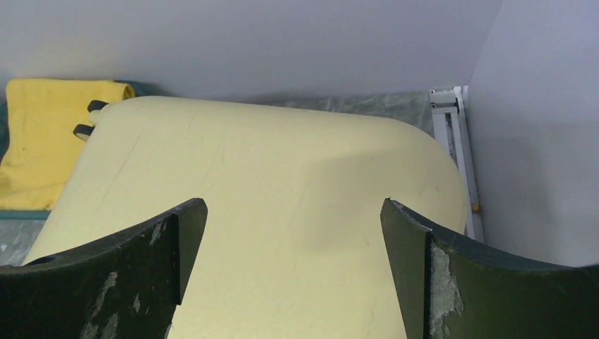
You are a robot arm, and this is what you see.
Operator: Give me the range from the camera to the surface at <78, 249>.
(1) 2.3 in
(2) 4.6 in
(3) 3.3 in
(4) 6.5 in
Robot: (3) 3.3 in
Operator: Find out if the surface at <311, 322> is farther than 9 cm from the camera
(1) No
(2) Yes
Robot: (2) Yes
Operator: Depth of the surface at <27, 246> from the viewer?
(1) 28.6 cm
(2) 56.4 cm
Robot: (2) 56.4 cm
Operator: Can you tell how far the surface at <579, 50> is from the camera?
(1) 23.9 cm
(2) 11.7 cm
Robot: (1) 23.9 cm
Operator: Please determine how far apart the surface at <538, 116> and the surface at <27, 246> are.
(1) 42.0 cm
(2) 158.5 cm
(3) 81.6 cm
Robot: (3) 81.6 cm
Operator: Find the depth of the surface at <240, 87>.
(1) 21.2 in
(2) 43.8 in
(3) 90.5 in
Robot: (1) 21.2 in
